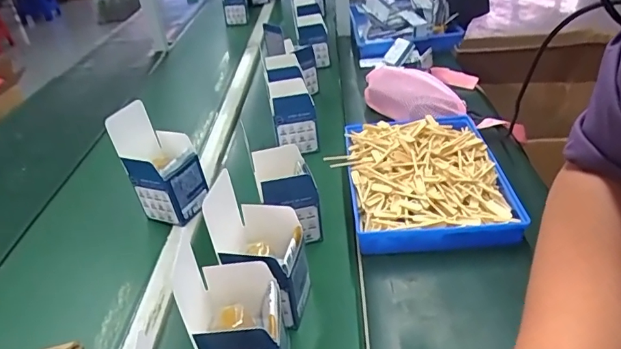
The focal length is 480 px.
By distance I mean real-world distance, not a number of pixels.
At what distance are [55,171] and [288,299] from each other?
2.616ft

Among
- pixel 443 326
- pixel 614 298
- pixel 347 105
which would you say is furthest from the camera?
pixel 347 105

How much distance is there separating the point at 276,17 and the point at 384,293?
1.707 meters

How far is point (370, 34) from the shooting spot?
4.332 feet

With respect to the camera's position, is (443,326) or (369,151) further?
(369,151)

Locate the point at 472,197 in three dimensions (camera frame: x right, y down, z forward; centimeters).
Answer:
(23.3, 3.3, 68.9)

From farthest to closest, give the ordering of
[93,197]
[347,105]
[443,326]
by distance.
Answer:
[347,105] → [93,197] → [443,326]

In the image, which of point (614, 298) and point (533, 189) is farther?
point (533, 189)

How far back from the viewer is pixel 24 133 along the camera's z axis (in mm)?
1091

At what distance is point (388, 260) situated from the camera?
658mm

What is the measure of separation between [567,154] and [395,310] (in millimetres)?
299

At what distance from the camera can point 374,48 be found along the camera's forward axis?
1297 mm

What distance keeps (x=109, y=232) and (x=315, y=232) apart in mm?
581

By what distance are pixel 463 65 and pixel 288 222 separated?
85.5 cm

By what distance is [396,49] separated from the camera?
125.6 centimetres

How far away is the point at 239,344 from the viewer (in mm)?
450

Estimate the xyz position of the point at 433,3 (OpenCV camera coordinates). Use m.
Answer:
(0.359, -0.500, 1.400)

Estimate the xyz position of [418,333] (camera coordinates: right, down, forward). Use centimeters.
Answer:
(12.5, 18.4, 55.6)

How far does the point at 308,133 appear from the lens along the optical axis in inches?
35.68

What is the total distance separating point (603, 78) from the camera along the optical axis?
0.341 metres

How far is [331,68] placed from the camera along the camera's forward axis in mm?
1308

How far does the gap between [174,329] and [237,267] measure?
175 millimetres

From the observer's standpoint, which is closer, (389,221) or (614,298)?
(614,298)
